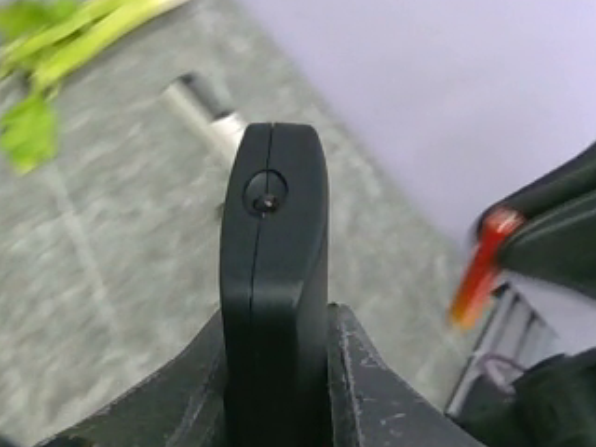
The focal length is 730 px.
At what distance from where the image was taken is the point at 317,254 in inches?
3.55

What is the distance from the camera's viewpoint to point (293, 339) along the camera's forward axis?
0.090 meters

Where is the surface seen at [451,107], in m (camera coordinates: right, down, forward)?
(0.174, -0.132, 0.822)

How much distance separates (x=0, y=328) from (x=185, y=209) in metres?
0.194

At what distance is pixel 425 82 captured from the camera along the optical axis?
0.825 metres

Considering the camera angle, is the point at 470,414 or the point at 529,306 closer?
the point at 470,414

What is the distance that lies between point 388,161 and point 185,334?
427 millimetres

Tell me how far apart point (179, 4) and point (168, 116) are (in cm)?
18.4

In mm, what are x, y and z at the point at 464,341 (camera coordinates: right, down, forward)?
(171, 121, 743)

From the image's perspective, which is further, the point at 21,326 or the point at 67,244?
the point at 67,244

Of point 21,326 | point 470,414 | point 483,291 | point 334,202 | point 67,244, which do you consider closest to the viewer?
point 483,291

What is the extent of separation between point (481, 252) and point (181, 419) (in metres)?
0.156

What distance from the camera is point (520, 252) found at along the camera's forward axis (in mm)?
220

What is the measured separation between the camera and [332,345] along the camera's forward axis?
0.116m

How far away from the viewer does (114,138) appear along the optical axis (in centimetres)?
58.0

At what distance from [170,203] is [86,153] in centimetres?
7.4

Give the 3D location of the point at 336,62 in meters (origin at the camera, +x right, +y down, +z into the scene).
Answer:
(0.046, -0.191, 0.866)

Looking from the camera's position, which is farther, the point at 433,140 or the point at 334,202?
the point at 433,140

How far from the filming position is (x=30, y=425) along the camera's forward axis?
400 mm

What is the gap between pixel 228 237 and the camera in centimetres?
9.0

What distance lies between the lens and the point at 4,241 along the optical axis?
1.502ft

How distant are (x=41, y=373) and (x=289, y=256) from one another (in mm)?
374

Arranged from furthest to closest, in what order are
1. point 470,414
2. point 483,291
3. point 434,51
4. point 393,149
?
point 393,149 → point 434,51 → point 470,414 → point 483,291
